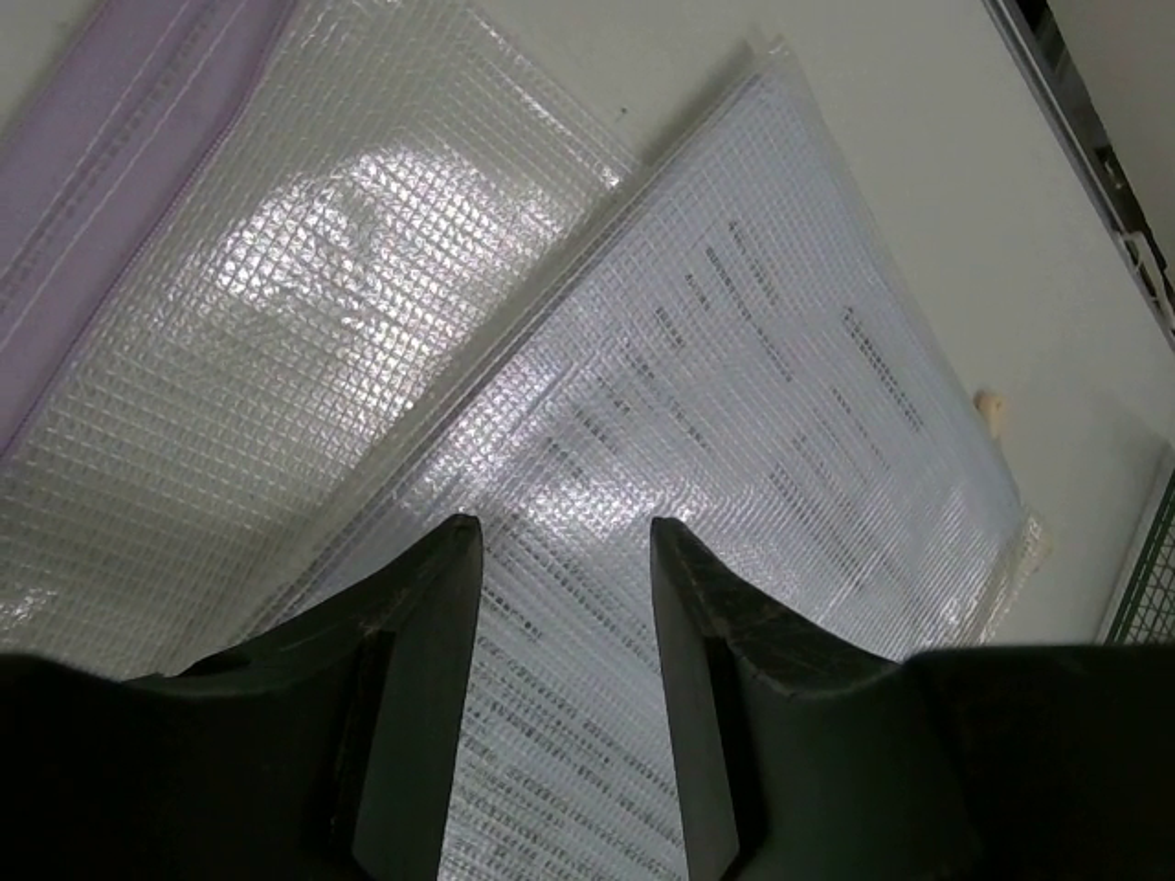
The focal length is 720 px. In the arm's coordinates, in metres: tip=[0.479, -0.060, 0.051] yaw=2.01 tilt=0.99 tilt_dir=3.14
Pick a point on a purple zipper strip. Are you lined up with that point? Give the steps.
Purple zipper strip: pixel (156, 78)
Going straight down, the gripper lands at: (492, 512)
Error right in the image ≈ -0.071 m
Error up in the image ≈ 0.089 m
Image right, in the arm's axes = (cos(yaw), sin(yaw)) = (cos(2.01), sin(2.01)) = (-0.425, 0.905)
Image up, in the arm's axes = (-sin(yaw), cos(yaw)) = (-0.905, -0.425)
Move = error right × image right + error up × image up = -0.071 × (-0.425, 0.905) + 0.089 × (-0.905, -0.425) = (-0.050, -0.102) m
Goal = tip + move = (0.479, -0.060) + (-0.050, -0.102) = (0.429, -0.162) m
Distance to move = √((-0.050)² + (-0.102)²) = 0.114 m
Lined up (within 0.02 m)? 0.114 ≥ 0.02, so no
